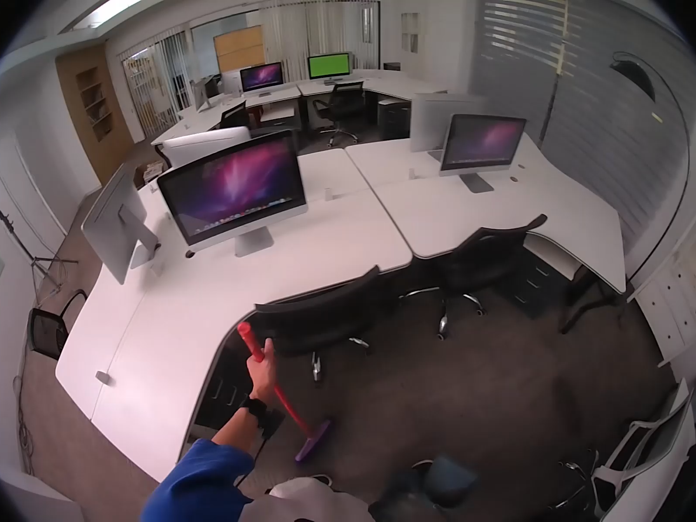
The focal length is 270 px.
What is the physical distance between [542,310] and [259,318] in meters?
1.66

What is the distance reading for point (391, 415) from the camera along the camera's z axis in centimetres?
129.8

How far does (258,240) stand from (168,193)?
439 mm

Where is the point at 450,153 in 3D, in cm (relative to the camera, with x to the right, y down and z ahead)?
(48.0, -50.5, 112.0)

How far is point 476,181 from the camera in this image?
1.32 meters

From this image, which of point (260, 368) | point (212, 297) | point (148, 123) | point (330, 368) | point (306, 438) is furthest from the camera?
point (148, 123)

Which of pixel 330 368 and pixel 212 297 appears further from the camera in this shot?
pixel 330 368

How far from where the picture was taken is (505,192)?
1260mm

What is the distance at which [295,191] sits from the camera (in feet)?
3.32

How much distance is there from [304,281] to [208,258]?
461mm

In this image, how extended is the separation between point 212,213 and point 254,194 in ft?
0.60

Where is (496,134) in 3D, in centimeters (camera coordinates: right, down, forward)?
(72.9, -63.2, 107.0)

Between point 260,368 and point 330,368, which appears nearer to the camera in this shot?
point 260,368

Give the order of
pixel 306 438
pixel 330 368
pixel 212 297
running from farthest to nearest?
pixel 330 368, pixel 306 438, pixel 212 297

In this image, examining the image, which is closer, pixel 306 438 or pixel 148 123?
pixel 306 438

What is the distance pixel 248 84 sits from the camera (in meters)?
2.78

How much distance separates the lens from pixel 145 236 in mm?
1069

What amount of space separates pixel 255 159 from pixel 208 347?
671 millimetres

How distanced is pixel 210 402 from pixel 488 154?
5.654 ft

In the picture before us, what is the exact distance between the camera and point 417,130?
1.29 metres

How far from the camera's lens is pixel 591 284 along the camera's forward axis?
1.48 metres

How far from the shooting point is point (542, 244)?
1.16 metres

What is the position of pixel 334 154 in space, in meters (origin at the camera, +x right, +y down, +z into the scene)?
(-0.078, -0.624, 1.479)
